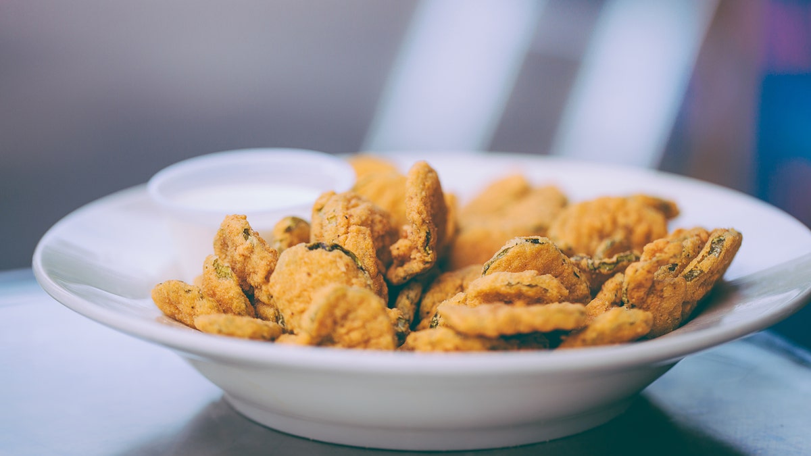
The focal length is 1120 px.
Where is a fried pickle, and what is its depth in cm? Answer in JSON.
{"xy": [512, 319], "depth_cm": 29.9}
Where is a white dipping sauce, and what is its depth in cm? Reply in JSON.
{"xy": [247, 197], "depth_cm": 46.1}
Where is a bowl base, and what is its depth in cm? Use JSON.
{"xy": [429, 436], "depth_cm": 32.5}
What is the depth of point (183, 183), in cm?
46.3
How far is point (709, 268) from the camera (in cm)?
34.8
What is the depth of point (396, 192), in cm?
41.8
